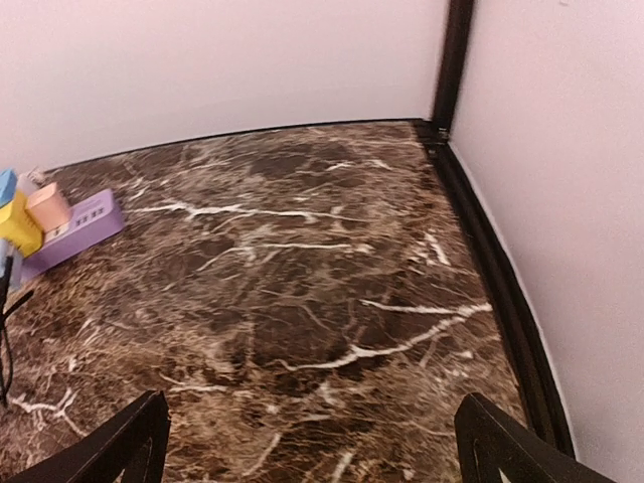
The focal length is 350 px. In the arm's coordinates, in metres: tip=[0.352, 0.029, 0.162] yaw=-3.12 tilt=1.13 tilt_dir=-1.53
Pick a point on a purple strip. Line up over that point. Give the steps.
Purple strip: at (76, 229)
Where the gripper would land: (325, 453)
Error right in the image: about -0.270 m
Error up in the image: about 0.197 m
Image right, in the arm's axes = (cos(yaw), sin(yaw)) = (cos(-3.12), sin(-3.12)) = (-1.000, -0.022)
Image up, in the arm's axes = (-sin(yaw), cos(yaw)) = (0.022, -1.000)
Move = error right * image right + error up * image up = -0.270 * (-1.000, -0.022) + 0.197 * (0.022, -1.000) = (0.274, -0.191) m
Goal = tip + move = (0.352, 0.029) + (0.274, -0.191) = (0.626, -0.162) m
Length of the move = sqrt(0.274^2 + (-0.191)^2) = 0.334 m
Lined up before moving (within 0.02 m)? 0.334 >= 0.02, so no
